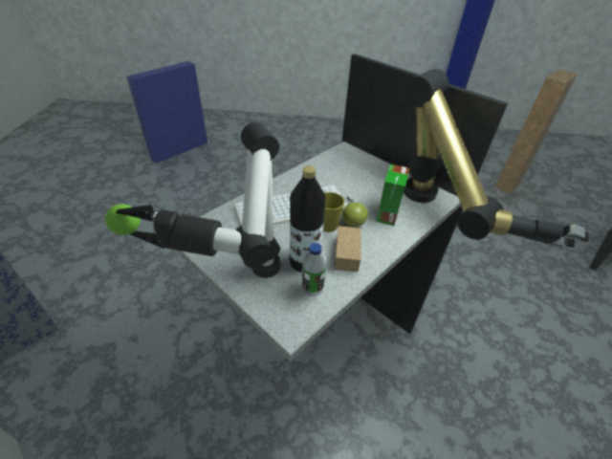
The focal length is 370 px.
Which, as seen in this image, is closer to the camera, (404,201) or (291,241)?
(291,241)

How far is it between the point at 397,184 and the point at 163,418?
1348 mm

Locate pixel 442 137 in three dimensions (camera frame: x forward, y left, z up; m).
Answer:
(1.051, -0.391, 0.265)

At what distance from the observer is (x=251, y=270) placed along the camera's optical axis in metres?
1.016

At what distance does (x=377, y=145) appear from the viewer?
1.447 metres

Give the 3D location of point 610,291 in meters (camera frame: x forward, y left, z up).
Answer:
(2.128, -1.770, -0.358)

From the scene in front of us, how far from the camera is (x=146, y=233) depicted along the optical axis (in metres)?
0.752

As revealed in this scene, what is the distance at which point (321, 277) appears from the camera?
919 millimetres

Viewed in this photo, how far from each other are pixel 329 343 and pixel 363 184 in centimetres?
88.0

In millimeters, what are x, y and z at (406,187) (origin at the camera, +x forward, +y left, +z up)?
(1273, -351, 145)

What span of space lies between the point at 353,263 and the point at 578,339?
1615 mm

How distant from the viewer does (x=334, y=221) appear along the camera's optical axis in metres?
1.105

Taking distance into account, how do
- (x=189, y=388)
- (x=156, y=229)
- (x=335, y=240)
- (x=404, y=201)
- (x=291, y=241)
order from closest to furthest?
(x=156, y=229) → (x=291, y=241) → (x=335, y=240) → (x=404, y=201) → (x=189, y=388)

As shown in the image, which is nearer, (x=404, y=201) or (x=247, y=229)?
(x=247, y=229)

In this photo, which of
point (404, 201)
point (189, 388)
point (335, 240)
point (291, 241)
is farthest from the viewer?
point (189, 388)

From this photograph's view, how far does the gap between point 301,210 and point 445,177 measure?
2.225ft

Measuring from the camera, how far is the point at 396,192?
1088 mm

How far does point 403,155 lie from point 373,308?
92.7 cm

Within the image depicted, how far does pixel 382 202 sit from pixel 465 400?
1.096m

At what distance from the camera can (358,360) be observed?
175.5 cm

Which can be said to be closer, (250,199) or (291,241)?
(250,199)

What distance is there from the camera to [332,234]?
1133mm

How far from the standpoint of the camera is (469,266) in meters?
2.234
